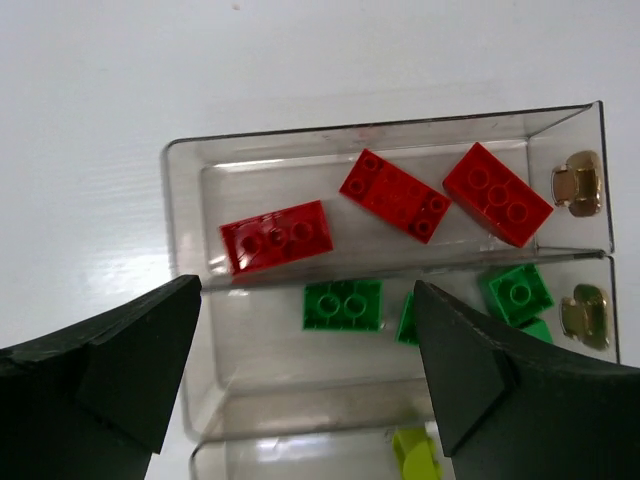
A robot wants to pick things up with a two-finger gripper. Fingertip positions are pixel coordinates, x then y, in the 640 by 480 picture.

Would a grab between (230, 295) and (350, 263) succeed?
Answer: No

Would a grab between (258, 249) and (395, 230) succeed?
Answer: No

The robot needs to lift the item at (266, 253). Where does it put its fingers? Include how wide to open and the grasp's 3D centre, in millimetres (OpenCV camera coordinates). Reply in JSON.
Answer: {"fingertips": [[210, 250], [347, 228]], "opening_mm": 89, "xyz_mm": [-26, -3, 251]}

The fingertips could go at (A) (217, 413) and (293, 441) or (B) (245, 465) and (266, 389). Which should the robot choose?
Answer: B

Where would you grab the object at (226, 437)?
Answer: [[288, 451], [292, 410]]

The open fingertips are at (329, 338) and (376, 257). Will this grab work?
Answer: Yes

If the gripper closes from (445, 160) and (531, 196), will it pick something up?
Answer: No

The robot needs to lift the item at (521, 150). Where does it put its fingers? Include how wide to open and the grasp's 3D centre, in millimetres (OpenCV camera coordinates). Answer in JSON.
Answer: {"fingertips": [[425, 114], [452, 246]], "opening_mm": 81, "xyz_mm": [72, -38, 238]}

